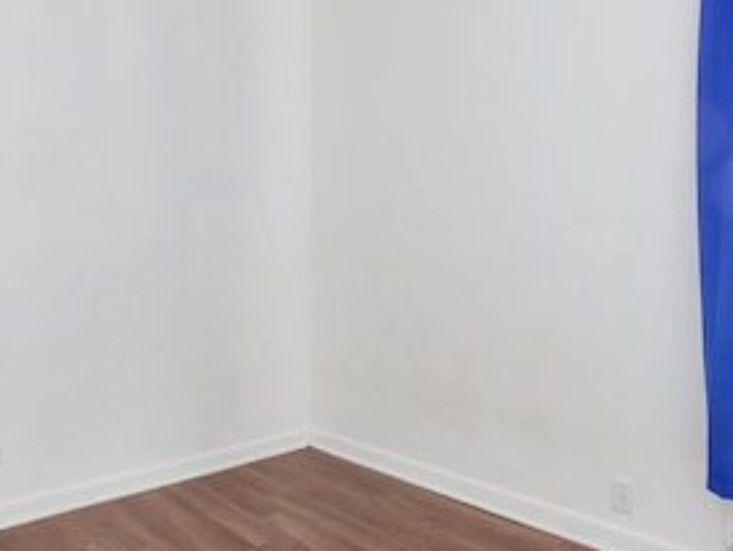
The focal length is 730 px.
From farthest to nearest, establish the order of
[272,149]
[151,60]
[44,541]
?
1. [272,149]
2. [151,60]
3. [44,541]

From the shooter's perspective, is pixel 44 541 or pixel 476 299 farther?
pixel 476 299

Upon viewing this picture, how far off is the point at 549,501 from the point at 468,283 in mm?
936

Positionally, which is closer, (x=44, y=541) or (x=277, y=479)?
(x=44, y=541)

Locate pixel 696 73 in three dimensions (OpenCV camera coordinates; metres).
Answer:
(1.09, -0.68, 2.53)

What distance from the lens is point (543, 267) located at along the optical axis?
3000 mm

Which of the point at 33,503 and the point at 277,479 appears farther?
the point at 277,479

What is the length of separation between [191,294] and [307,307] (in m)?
0.76

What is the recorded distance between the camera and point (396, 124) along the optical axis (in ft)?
11.6

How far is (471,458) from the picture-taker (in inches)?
129

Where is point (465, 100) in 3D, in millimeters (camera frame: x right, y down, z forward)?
(419, -776, 3230)

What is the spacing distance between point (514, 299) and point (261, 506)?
1380 millimetres

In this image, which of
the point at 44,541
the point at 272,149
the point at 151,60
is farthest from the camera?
the point at 272,149

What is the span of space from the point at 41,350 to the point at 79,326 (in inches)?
7.4

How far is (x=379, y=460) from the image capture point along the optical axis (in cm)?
364

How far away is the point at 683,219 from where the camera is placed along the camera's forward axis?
104 inches

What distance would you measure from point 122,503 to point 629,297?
222cm

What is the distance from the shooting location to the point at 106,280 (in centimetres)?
310

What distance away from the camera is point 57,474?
2968 mm

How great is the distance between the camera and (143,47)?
3176 mm

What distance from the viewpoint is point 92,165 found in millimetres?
3028

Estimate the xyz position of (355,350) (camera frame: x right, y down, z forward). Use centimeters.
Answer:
(-8, 38, 378)

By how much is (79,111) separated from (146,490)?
5.58 ft
